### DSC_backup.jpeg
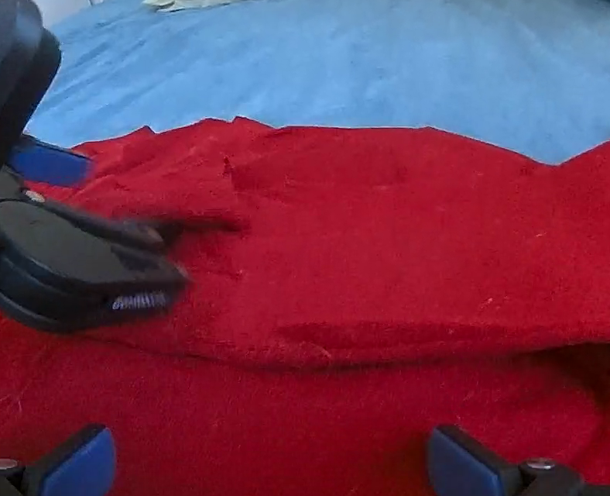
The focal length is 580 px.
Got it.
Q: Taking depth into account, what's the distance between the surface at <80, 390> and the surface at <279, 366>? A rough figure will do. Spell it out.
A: Eight centimetres.
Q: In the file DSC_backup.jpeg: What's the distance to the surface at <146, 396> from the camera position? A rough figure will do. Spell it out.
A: Eighteen centimetres.
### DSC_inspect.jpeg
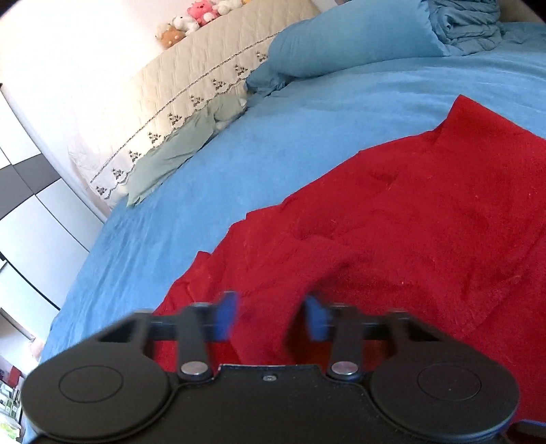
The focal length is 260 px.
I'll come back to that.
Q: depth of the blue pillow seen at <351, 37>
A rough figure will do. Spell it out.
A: Forty-three centimetres.
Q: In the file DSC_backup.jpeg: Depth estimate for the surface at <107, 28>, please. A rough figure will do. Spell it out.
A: One hundred six centimetres.
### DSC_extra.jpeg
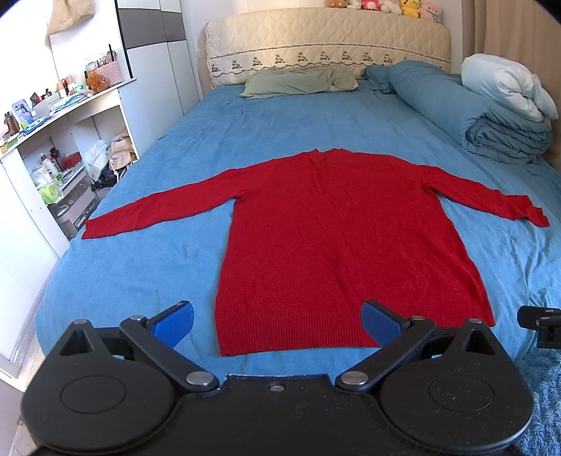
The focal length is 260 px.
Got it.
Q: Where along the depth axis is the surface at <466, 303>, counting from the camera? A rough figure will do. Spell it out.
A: Thirty-one centimetres.
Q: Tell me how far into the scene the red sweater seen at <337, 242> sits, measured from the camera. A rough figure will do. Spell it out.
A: Forty-three centimetres.
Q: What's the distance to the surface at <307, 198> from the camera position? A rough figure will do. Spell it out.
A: Fifty-three centimetres.
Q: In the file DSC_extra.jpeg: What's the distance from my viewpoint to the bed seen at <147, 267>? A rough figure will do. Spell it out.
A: Forty-three centimetres.
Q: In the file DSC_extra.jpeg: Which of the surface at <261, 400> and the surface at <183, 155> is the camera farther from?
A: The surface at <183, 155>.
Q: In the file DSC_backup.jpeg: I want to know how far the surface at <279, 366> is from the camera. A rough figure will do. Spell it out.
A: Seventeen centimetres.
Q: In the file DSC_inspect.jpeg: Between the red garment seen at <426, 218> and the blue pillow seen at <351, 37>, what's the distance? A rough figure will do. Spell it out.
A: Fifty-five centimetres.
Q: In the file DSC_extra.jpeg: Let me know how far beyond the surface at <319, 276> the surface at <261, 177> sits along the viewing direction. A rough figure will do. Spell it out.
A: Twenty-two centimetres.
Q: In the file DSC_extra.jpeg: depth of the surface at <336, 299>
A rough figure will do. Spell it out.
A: Thirty-five centimetres.
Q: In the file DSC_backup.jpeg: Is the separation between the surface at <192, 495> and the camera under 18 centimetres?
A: Yes.
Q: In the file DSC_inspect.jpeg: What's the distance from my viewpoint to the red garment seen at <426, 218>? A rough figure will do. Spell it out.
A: Thirteen centimetres.
